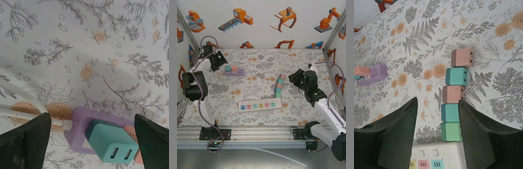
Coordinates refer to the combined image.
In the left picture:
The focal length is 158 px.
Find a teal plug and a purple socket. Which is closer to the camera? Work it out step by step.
Teal plug: at (113, 143), depth ≈ 14.7 cm
Purple socket: at (78, 130), depth ≈ 18.2 cm
Compare the depths: 14.7 < 18.2
Answer: teal plug
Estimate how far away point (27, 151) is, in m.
0.10
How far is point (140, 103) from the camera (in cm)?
24.8
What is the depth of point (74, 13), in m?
0.17
